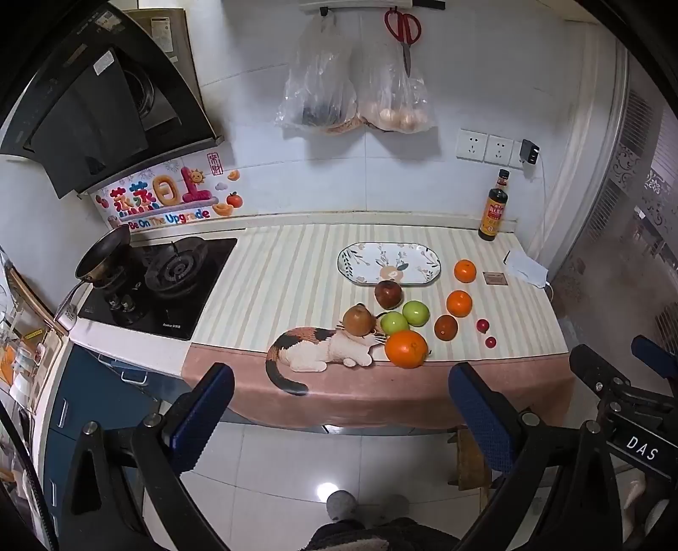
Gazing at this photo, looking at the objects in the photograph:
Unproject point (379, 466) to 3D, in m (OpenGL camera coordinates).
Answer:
(0.176, -0.819, -0.979)

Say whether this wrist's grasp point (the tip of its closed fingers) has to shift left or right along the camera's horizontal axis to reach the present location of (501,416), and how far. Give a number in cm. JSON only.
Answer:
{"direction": "right", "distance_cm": 5.8}

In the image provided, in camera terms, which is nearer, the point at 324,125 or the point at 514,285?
the point at 324,125

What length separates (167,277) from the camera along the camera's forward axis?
27.38 inches

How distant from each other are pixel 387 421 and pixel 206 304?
55.2 centimetres

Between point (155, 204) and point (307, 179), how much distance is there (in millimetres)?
634

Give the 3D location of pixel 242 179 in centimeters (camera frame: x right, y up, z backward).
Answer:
(-31.3, 34.3, -72.9)

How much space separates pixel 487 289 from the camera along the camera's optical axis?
620 mm

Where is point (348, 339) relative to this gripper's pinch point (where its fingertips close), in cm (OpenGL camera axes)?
(1.6, -7.8, -42.6)

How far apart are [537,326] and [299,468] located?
1.116 meters

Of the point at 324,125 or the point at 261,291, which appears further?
the point at 261,291

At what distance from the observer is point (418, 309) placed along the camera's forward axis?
55.3 cm

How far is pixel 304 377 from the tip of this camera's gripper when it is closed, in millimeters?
408

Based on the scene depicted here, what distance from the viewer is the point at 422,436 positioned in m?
1.057

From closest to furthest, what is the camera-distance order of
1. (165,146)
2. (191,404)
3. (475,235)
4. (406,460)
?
(191,404) < (165,146) < (475,235) < (406,460)

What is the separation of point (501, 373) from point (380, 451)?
2.698ft

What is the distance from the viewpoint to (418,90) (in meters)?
0.429

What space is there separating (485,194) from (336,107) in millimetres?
528

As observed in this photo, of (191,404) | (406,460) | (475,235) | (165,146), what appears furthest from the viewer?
(406,460)

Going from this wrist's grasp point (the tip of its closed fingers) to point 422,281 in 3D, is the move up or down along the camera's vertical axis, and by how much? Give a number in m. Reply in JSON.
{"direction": "up", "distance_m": 0.052}

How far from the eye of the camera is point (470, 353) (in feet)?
1.666

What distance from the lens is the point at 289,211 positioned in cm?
82.4

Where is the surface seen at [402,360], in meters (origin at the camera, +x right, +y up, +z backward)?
(0.119, -0.142, -0.484)

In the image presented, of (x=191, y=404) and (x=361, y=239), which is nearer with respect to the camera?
(x=191, y=404)

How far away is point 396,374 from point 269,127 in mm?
698

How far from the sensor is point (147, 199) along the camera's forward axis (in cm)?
76.7

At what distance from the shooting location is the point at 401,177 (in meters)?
0.699
